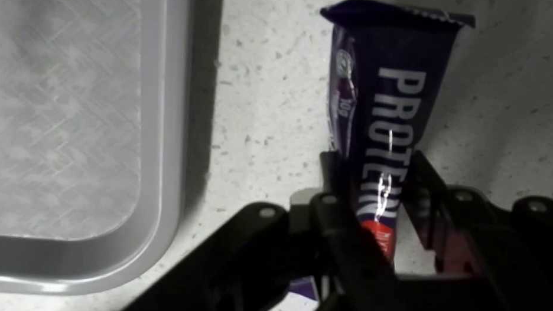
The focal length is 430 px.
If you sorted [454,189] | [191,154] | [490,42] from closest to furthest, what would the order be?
[454,189] < [490,42] < [191,154]

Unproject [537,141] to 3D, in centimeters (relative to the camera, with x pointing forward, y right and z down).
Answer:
(19.1, 11.9, -0.6)

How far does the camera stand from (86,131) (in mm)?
182

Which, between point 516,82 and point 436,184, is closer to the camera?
point 436,184

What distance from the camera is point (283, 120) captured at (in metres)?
0.184

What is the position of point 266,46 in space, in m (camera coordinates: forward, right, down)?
(0.168, -0.004, -0.043)

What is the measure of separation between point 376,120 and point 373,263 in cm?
6.0

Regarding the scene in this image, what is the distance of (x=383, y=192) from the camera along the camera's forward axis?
0.150m

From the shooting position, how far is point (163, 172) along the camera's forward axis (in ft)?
0.580

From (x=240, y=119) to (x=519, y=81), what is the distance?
0.119 metres

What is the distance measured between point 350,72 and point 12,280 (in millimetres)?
176

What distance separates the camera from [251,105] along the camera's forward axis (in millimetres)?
181

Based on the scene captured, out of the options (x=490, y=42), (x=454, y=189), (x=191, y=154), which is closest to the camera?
(x=454, y=189)

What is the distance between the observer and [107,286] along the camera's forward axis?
0.204m

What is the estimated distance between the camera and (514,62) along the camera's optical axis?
0.173 metres

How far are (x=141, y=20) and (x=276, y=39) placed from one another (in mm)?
51

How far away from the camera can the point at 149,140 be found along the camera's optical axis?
0.177m

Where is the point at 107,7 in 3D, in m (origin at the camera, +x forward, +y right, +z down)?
(0.157, -0.061, -0.054)

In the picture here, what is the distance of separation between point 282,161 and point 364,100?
0.219ft

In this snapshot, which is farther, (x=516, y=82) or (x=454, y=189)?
(x=516, y=82)

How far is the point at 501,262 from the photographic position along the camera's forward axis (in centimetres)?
8.8

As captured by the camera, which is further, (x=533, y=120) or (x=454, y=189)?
(x=533, y=120)

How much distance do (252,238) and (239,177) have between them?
3.49 inches
